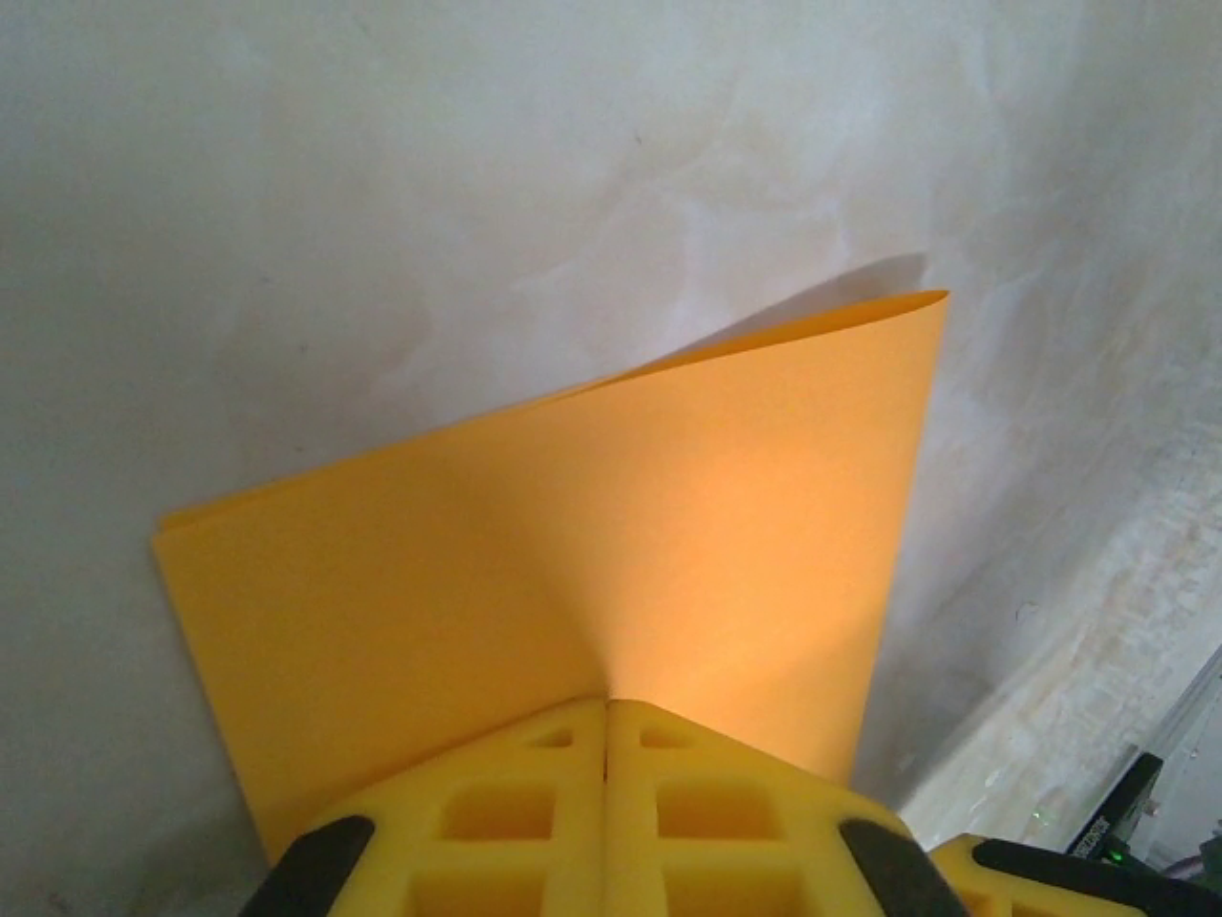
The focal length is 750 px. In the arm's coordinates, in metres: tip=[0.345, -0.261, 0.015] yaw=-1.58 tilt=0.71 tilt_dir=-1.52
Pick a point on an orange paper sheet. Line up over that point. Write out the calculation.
Orange paper sheet: at (669, 533)
Going straight down, the gripper lands at: (600, 735)
Error right in the picture ~ 0.009 m
Error up in the picture ~ 0.027 m
Picture right, in the arm's axes = (cos(yaw), sin(yaw)) = (cos(-1.58), sin(-1.58)) = (-0.009, -1.000)
Picture up, in the arm's axes = (-sin(yaw), cos(yaw)) = (1.000, -0.009)
Move = error right * picture right + error up * picture up = 0.009 * (-0.009, -1.000) + 0.027 * (1.000, -0.009) = (0.027, -0.009) m
Goal = tip + move = (0.345, -0.261) + (0.027, -0.009) = (0.372, -0.270) m
Length of the move = sqrt(0.027**2 + (-0.009)**2) = 0.028 m
Lined up to begin with (within 0.02 m)? 0.028 >= 0.02, so no
